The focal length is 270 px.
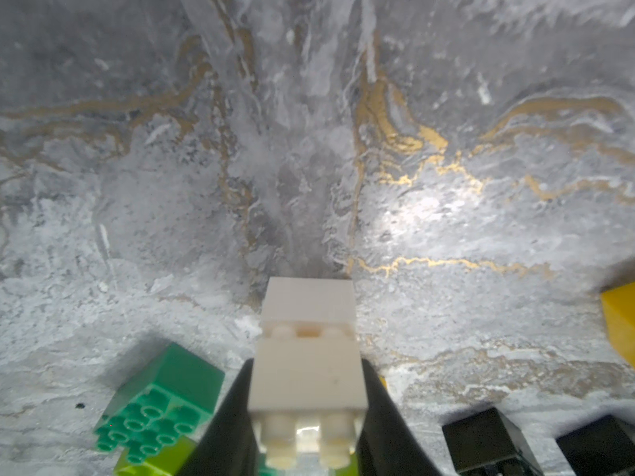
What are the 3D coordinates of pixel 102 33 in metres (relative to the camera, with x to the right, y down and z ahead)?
(-0.053, -0.047, 0.063)

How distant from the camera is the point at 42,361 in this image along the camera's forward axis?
137 mm

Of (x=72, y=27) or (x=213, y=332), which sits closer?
(x=72, y=27)

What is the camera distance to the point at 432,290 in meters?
0.103

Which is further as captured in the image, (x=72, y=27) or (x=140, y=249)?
(x=140, y=249)

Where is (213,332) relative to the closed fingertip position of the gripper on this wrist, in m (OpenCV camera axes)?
(-0.044, -0.008, 0.023)

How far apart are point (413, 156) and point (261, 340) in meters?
0.067

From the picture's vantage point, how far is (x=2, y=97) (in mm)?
71

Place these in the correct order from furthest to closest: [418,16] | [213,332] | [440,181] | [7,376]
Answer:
1. [7,376]
2. [213,332]
3. [440,181]
4. [418,16]

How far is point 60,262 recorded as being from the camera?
0.102 m

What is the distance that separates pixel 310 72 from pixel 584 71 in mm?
66

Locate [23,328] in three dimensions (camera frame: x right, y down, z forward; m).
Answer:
(-0.138, 0.040, 0.123)

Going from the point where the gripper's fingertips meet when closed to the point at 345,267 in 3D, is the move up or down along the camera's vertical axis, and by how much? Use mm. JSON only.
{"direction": "up", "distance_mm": 37}

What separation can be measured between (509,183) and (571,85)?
0.082 feet

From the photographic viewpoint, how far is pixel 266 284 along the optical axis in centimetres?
10.4

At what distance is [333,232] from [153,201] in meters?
0.061

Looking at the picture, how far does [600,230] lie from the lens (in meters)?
0.087

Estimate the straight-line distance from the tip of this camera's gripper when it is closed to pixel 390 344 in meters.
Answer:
0.041

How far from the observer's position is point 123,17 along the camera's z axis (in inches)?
2.41

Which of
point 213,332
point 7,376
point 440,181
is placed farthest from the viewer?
point 7,376

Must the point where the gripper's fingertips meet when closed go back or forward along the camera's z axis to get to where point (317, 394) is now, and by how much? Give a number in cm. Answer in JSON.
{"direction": "back", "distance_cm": 2.7}

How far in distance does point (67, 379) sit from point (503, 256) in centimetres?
21.6

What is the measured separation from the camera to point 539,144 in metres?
0.074

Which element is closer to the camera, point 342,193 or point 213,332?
point 342,193

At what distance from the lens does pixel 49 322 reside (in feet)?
0.395

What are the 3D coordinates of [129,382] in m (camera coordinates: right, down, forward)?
(-0.098, 0.070, 0.140)

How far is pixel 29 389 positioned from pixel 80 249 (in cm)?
12.1
